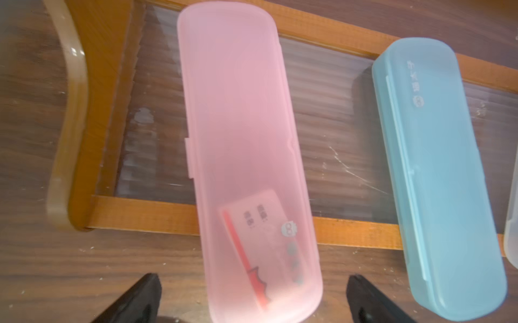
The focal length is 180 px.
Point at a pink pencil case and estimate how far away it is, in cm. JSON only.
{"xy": [263, 276], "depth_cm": 11.4}
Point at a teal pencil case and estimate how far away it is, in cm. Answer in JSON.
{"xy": [445, 218], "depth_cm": 14.5}
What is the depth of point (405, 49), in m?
0.159
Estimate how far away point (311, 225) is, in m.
0.125
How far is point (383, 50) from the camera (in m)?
0.189
